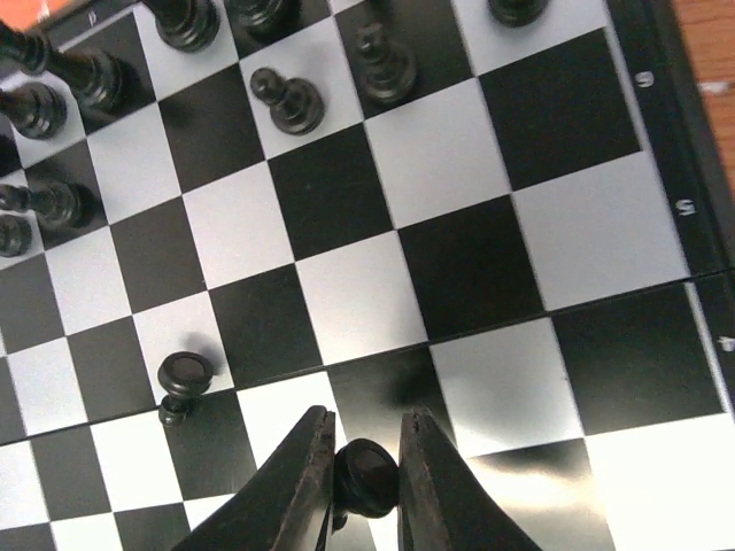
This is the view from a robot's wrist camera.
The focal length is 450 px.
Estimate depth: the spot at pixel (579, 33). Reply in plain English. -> The picture puts the spot at pixel (579, 33) at a depth of 10.9 centimetres.
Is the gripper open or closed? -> Closed around a dark piece
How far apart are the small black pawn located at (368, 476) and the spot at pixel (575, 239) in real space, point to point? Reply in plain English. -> The distance of the small black pawn located at (368, 476) from the spot at pixel (575, 239) is about 7.5 centimetres.
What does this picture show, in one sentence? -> It shows a close view from above of a gripper handling a dark chess piece over a checkered board.
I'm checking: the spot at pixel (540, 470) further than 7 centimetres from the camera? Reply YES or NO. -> YES
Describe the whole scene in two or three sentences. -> A black-and-white chessboard with a dark numbered border fills most of the view, resting on an orange-brown surface. Dark chess pieces are clustered toward the upper left, with another standing alone on the left side. Two dark gripper fingers reach in from the bottom with a dark piece between them.
